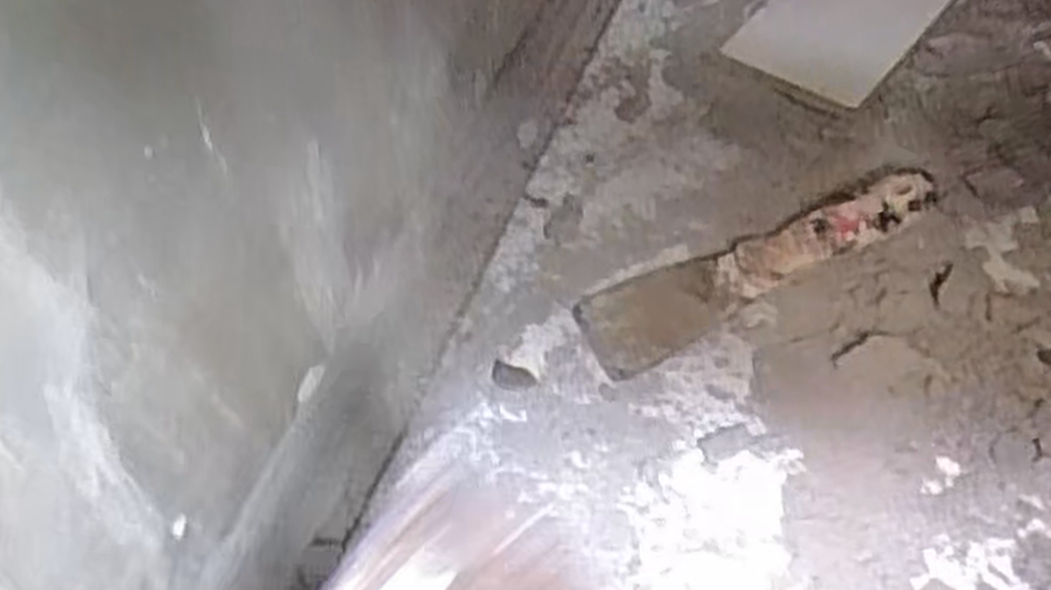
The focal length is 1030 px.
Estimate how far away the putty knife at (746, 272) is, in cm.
50.9
